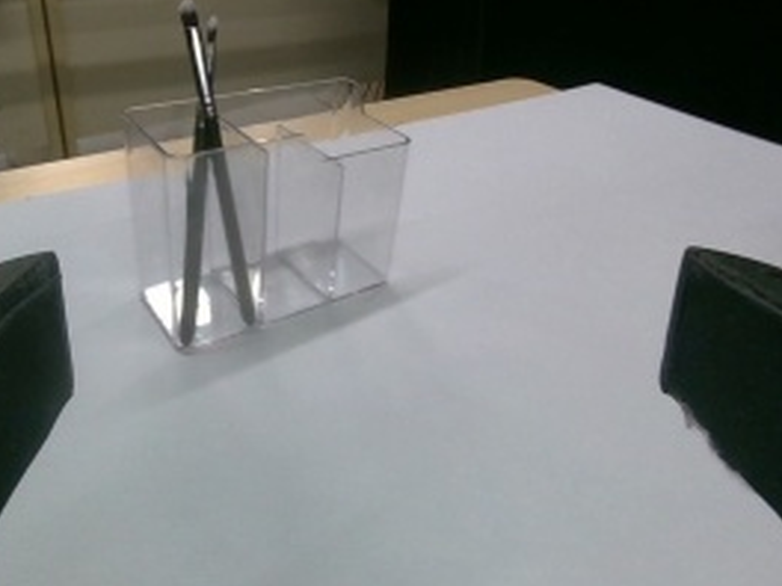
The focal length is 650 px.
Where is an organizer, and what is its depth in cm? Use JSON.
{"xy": [309, 164], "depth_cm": 28.6}
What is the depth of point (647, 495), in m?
0.246
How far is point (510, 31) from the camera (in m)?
1.490
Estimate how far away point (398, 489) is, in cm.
24.3
